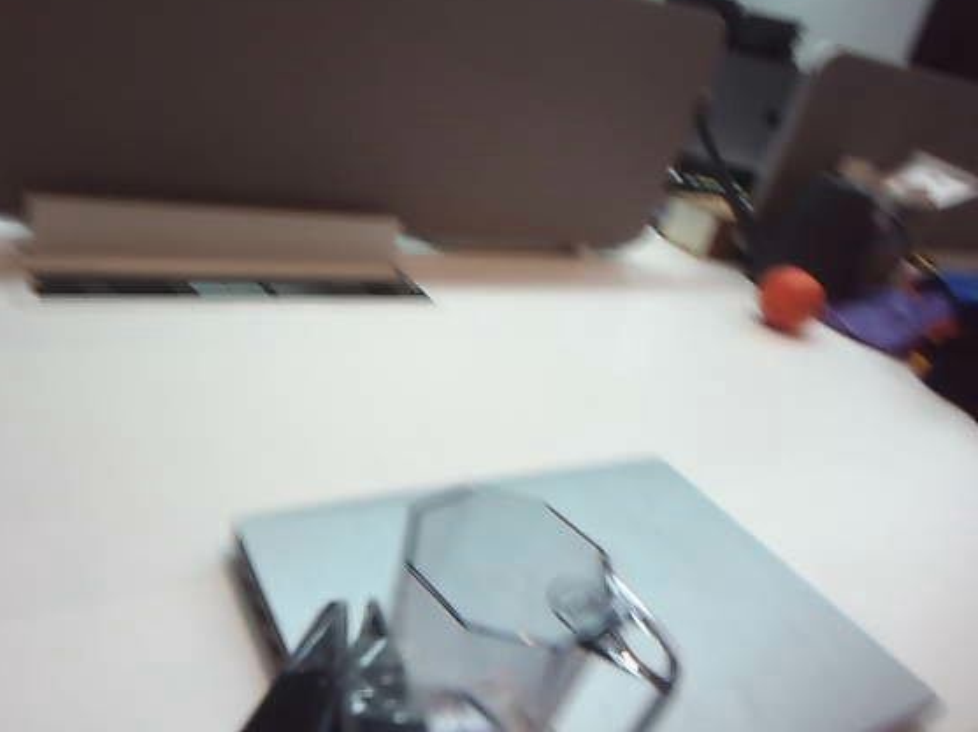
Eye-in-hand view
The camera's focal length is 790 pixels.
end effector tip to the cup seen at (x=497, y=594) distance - 19.9 centimetres
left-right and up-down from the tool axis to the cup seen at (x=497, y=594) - right by 3.1 centimetres, then down by 14.4 centimetres
